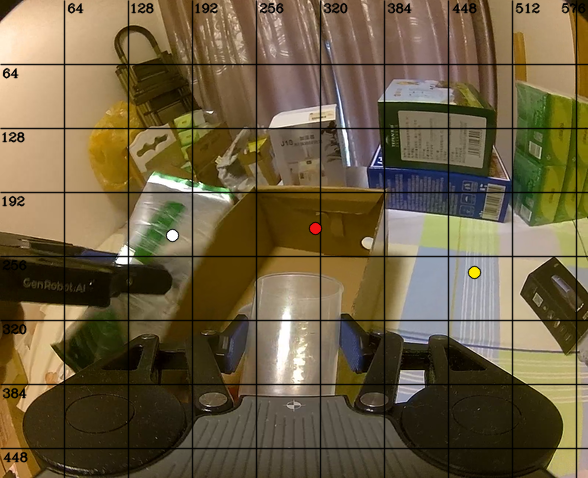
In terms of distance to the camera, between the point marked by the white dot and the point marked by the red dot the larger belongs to the point marked by the red dot.
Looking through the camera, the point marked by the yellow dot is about 36.1cm away.
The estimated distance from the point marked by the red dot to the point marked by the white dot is 27.8cm.
